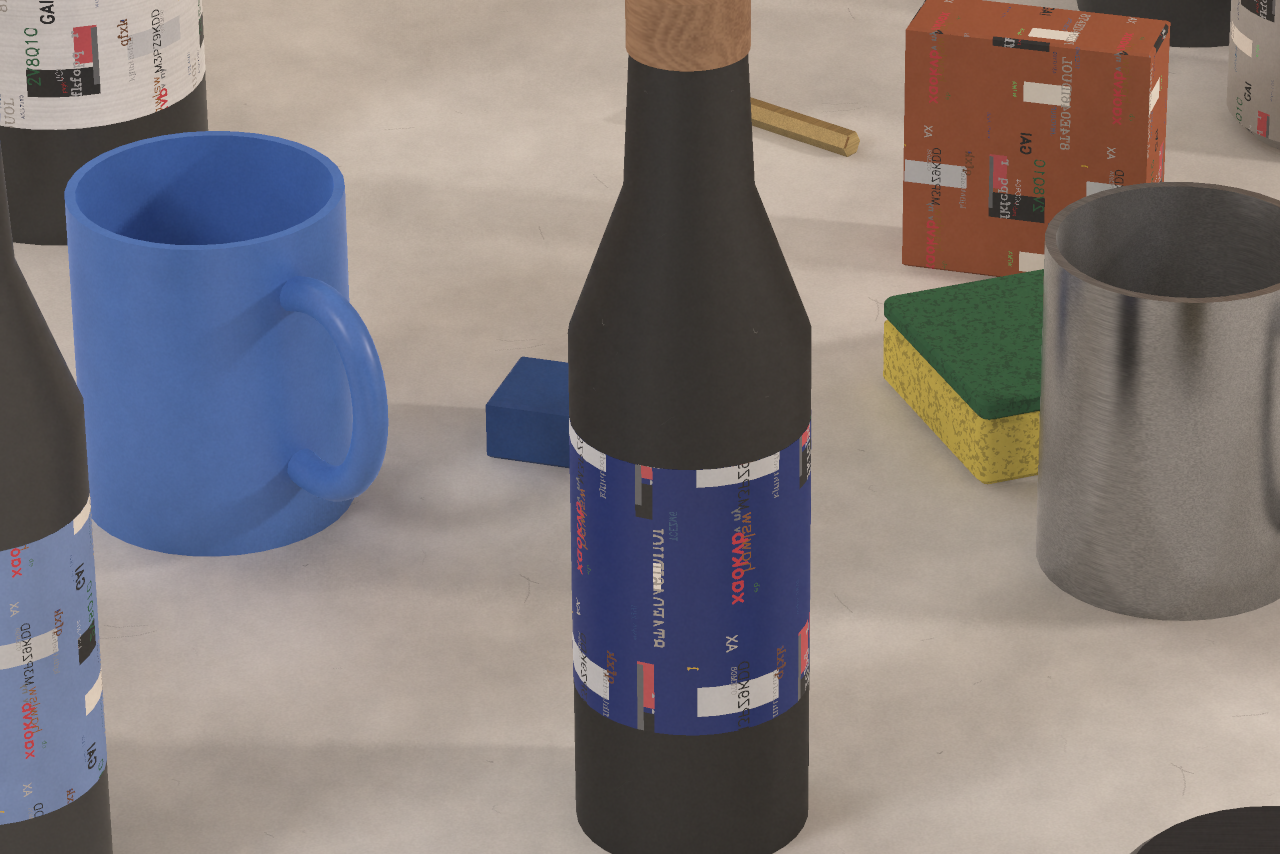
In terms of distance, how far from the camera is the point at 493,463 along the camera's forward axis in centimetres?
154.2

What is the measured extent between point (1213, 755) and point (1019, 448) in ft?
0.52

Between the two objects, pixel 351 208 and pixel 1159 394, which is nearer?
pixel 1159 394

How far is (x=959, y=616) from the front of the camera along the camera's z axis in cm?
146.1

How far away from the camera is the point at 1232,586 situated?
57.30 inches

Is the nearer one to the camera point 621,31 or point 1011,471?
point 1011,471

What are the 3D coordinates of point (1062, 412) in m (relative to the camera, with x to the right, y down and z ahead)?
(0.115, -0.004, 1.450)

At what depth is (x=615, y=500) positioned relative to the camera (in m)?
1.30

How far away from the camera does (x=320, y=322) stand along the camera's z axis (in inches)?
57.24

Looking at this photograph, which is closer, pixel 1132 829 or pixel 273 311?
pixel 1132 829

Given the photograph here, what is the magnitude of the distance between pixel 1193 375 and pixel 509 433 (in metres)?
0.22

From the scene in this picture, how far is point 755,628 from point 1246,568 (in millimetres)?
193

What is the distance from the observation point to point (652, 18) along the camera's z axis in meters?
1.26

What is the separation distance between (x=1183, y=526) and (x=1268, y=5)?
31.0 centimetres

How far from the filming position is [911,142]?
1.64 metres

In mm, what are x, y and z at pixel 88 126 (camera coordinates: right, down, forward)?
(-171, -93, 1656)

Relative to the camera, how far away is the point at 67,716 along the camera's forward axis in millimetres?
1293
